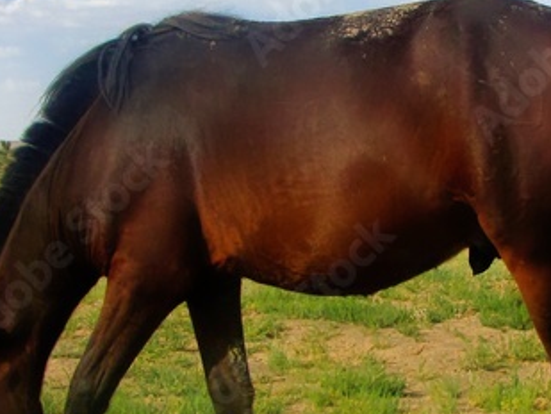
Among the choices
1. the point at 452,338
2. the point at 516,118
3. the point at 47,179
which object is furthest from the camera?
the point at 452,338

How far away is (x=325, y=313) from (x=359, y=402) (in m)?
3.64

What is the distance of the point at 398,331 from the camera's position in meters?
10.2

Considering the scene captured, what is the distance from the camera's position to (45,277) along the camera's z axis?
15.3 feet

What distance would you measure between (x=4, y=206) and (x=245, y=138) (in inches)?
46.7

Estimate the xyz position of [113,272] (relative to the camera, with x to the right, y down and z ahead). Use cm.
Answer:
(-64, 27, 445)

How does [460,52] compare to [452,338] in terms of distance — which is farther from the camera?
[452,338]

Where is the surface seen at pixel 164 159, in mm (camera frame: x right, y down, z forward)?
(-432, -190, 4414)

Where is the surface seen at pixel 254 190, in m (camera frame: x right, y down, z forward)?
(-0.08, -0.07, 4.30)

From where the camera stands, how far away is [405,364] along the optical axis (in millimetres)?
8971

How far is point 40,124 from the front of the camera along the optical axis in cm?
482

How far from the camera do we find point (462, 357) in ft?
29.4

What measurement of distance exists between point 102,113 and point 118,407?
9.50 feet

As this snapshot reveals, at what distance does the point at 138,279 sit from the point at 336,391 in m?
3.61

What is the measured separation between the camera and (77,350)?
9832 millimetres

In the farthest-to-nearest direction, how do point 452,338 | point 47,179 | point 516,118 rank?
point 452,338 > point 47,179 > point 516,118

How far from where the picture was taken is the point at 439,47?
4170 millimetres

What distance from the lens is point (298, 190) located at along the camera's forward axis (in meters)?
4.22

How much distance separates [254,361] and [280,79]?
5126mm

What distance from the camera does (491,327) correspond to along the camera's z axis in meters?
10.3

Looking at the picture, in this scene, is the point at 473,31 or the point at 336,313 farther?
the point at 336,313

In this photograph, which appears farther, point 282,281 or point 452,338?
point 452,338

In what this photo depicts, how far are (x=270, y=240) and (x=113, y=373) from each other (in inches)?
33.2
